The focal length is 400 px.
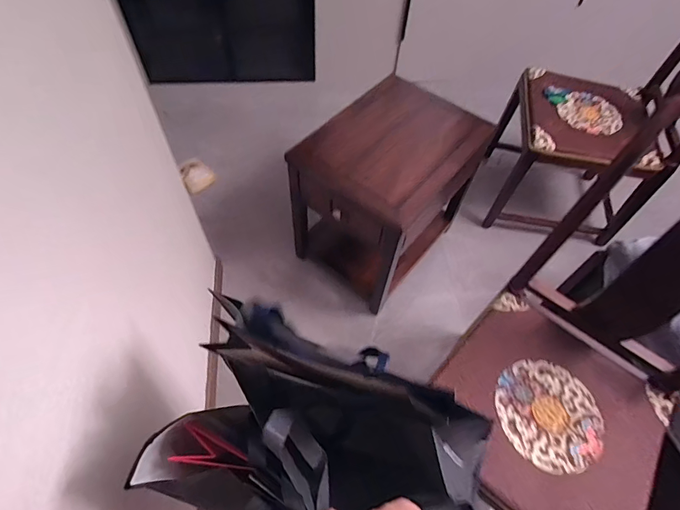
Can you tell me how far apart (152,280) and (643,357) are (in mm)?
1135

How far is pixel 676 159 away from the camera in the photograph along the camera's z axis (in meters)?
1.295

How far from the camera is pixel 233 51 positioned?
202.6 centimetres

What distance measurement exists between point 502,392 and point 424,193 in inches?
21.60

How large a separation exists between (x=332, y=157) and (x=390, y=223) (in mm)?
258

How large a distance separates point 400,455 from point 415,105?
1071 mm

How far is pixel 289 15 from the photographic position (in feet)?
6.170

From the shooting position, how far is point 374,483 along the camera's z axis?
0.644 metres

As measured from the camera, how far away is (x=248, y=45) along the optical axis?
6.584 ft

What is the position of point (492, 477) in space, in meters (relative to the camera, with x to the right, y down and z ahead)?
(0.307, 0.447, 0.806)

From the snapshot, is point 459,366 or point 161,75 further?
point 161,75

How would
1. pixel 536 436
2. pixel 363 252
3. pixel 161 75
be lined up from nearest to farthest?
pixel 536 436 < pixel 363 252 < pixel 161 75

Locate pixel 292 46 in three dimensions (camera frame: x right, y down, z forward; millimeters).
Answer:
(-235, -1037, 1982)

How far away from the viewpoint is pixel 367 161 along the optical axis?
1123mm

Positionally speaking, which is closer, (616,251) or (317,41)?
(616,251)

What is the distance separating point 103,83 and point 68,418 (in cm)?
58.1

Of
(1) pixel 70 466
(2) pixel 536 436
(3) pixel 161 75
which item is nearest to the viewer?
(1) pixel 70 466

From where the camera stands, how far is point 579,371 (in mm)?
959

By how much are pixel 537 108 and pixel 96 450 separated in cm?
166.5

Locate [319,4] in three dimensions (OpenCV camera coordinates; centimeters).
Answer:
(-9.2, -114.4, 181.3)

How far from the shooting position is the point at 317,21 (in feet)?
6.125

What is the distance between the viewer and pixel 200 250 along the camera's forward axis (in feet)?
4.308
